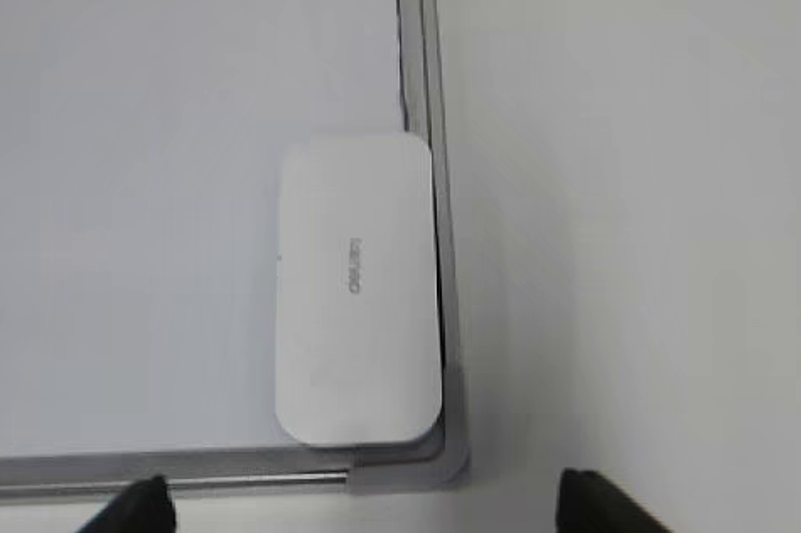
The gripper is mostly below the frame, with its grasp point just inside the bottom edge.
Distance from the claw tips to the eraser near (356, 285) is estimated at 21 centimeters.
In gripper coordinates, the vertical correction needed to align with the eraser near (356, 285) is 4 centimeters down.
